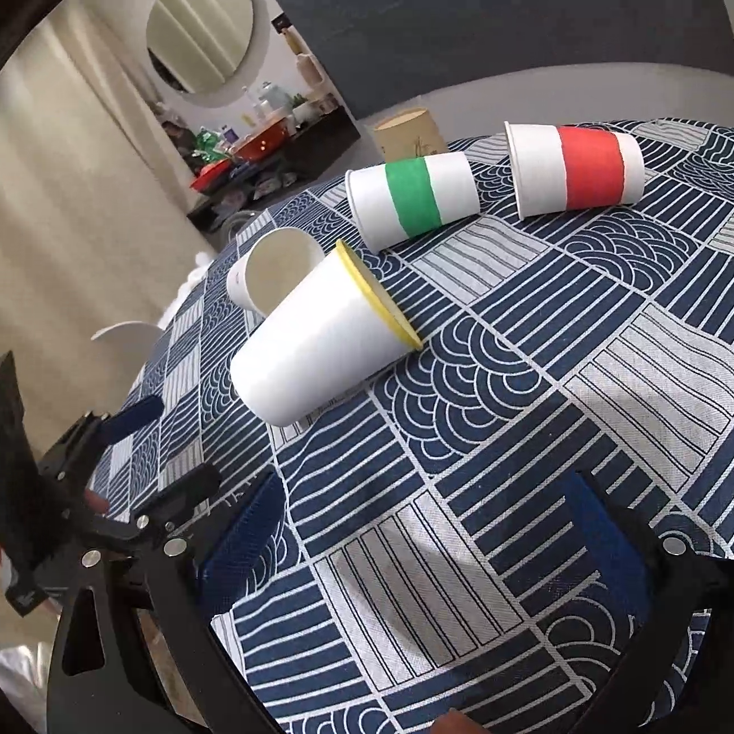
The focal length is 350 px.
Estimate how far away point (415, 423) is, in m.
0.171
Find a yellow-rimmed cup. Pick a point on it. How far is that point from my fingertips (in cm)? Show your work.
Where the fingertips would meet: pixel (420, 471), depth ≈ 12.9 cm
Yellow-rimmed cup: pixel (337, 330), depth ≈ 15.2 cm
Forward = object depth − fingertip depth = 15.2 − 12.9 = 2.3 cm
Right of the fingertips ≈ -3.7 cm
Down from the fingertips ≈ -5.7 cm
Total distance = √(forward² + right² + down²) = √(2.3² + (-3.7)² + (-5.7)²) = 7.2 cm
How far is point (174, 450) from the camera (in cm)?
25.1
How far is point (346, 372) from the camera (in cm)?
16.9
